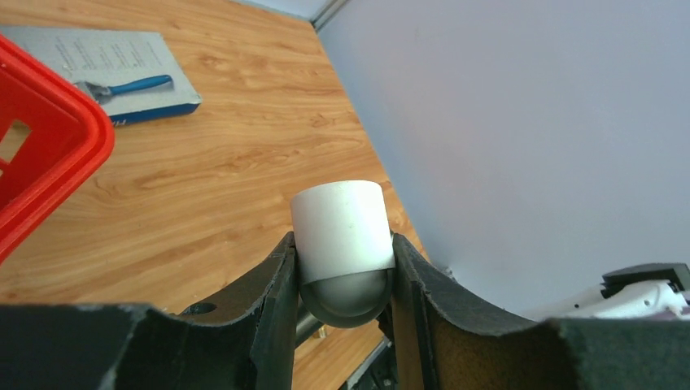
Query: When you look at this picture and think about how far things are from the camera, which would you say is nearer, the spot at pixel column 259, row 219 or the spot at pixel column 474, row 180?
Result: the spot at pixel column 259, row 219
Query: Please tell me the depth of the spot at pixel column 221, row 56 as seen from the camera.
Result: 60.5 cm
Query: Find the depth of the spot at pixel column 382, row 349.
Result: 59.8 cm
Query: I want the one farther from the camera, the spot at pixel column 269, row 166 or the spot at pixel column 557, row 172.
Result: the spot at pixel column 557, row 172
